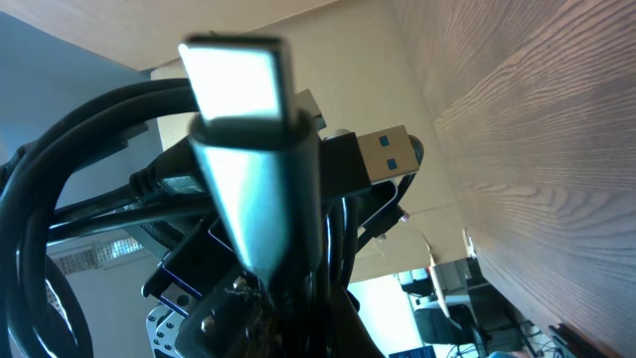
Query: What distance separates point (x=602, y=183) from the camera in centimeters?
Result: 28.7
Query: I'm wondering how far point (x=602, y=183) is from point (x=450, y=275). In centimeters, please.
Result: 348.8
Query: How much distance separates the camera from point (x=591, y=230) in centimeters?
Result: 32.5
